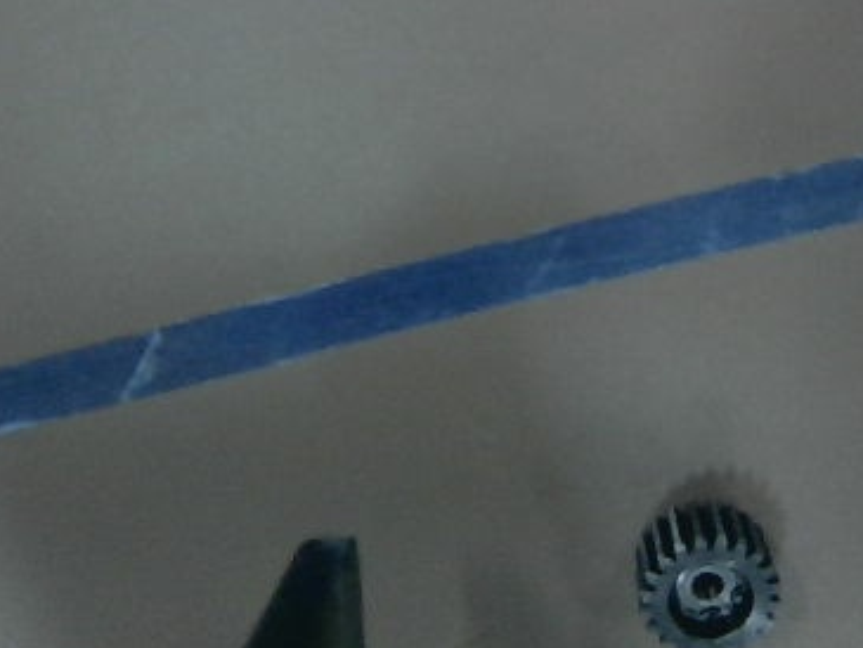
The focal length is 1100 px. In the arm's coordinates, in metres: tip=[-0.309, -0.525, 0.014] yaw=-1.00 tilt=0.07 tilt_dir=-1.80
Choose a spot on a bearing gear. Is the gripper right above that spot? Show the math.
Bearing gear: pixel (710, 587)
Spot straight below the gripper: (667, 518)
Offset right in the image ≈ 0.006 m
Offset up in the image ≈ -0.011 m
Image right, in the arm's axes = (cos(yaw), sin(yaw)) = (cos(-1.00), sin(-1.00)) = (0.540, -0.841)
Image up, in the arm's axes = (-sin(yaw), cos(yaw)) = (0.841, 0.540)
Move = offset right × image right + offset up × image up = 0.006 × (0.540, -0.841) + (-0.011) × (0.841, 0.540) = (-0.006, -0.011) m
Goal = tip + move = (-0.309, -0.525) + (-0.006, -0.011) = (-0.315, -0.536) m
Length of the move = √((-0.006)² + (-0.011)²) = 0.013 m
Lined up (within 0.02 m)? 0.013 < 0.02, so yes
